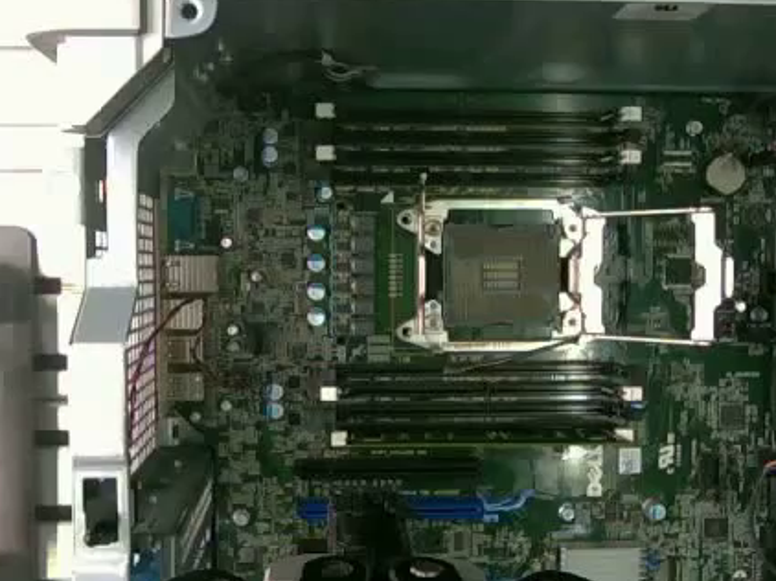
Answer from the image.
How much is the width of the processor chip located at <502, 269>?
5.8 cm

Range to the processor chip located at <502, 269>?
35.9 cm

